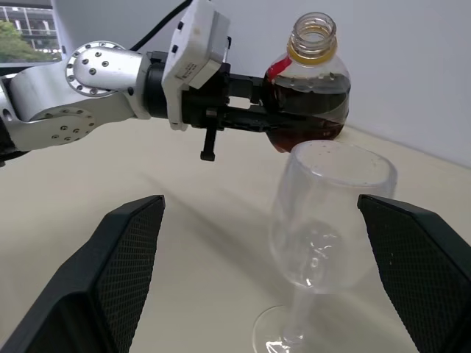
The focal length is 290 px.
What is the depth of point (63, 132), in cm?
25.2
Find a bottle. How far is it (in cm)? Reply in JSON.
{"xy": [306, 84], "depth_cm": 21.5}
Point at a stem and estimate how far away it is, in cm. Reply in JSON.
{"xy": [293, 327], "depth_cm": 25.8}
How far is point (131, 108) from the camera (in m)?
0.259
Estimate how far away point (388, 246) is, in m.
0.086
